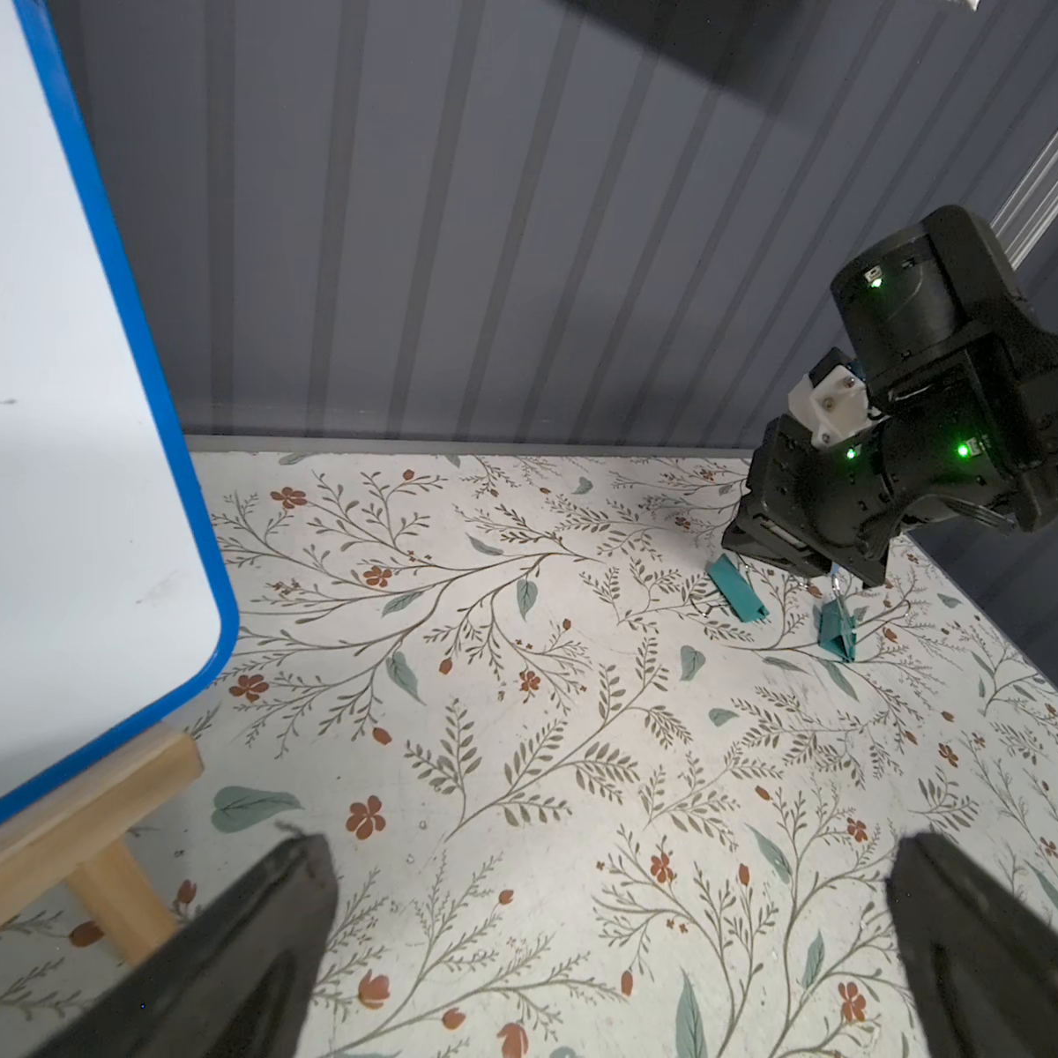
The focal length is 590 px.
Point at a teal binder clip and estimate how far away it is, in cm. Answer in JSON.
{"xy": [748, 607], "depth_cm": 45.0}
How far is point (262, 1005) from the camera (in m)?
0.081
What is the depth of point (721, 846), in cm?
31.4
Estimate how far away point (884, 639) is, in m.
0.504
